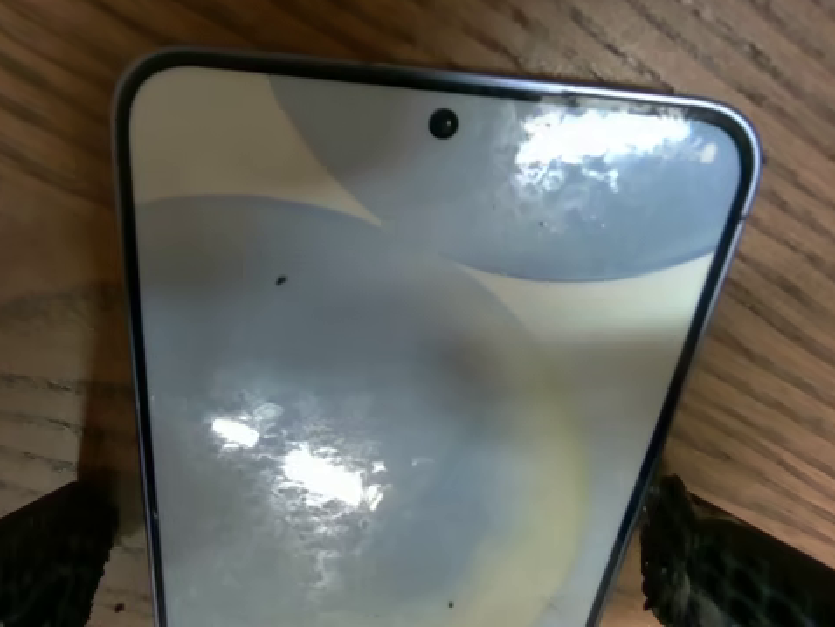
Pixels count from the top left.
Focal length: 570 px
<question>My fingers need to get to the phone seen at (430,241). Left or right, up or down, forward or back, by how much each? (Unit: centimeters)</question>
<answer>Right 0.7 centimeters, up 5.0 centimeters and back 0.5 centimeters</answer>
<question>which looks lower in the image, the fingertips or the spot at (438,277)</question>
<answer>The fingertips</answer>
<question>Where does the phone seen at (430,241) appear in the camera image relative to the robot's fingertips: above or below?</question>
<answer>Above</answer>
